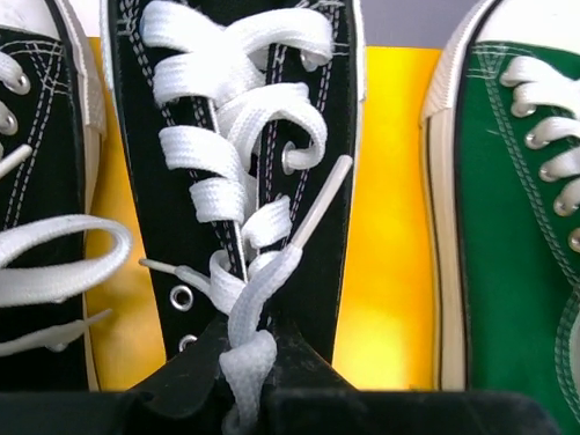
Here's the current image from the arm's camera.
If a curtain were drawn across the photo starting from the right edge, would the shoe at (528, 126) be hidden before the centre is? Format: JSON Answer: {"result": "yes"}
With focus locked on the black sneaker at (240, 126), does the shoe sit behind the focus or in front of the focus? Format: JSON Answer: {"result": "behind the focus"}
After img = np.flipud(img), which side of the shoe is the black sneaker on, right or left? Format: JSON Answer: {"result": "left"}
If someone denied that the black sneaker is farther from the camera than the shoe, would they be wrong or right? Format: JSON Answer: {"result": "right"}
